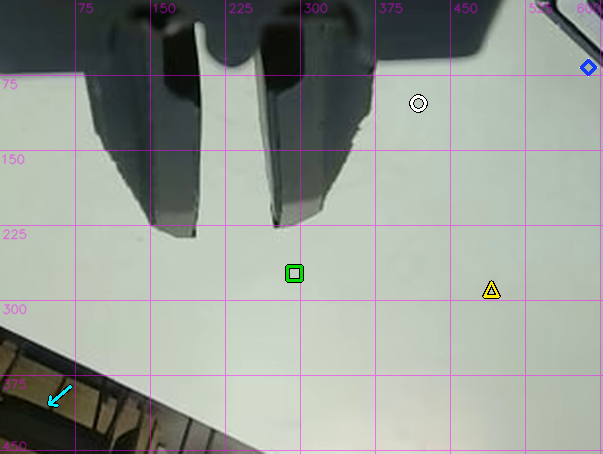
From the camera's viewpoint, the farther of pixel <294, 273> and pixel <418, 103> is pixel <294, 273>.
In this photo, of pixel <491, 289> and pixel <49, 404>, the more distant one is pixel <49, 404>.
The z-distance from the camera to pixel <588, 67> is 24 cm.
